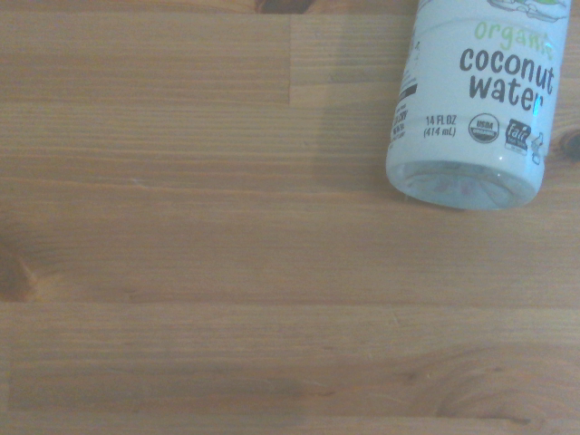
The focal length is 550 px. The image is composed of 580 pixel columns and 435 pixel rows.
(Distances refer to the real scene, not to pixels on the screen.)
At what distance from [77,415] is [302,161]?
0.14 m

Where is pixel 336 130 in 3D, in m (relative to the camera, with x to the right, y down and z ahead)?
(0.021, -0.040, 0.235)

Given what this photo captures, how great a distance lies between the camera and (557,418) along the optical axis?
0.723 ft

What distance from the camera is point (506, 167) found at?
0.610 feet

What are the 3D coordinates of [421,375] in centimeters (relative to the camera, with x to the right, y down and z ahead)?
(5.4, 6.1, 22.3)

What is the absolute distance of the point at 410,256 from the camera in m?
0.23

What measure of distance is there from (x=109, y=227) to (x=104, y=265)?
0.053 feet

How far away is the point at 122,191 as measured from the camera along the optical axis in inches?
9.20

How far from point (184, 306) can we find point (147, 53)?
11.1 cm

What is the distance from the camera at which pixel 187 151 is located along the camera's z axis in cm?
23.5

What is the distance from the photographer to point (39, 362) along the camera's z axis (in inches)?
8.91

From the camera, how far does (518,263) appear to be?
228 millimetres

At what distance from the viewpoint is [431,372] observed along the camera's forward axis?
0.22 meters

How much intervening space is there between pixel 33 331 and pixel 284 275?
0.346 feet

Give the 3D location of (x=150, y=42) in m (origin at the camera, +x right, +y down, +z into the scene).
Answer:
(-0.059, -0.080, 0.241)

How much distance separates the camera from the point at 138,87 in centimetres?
23.9

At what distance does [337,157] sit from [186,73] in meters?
0.07

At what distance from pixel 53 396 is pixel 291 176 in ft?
0.43
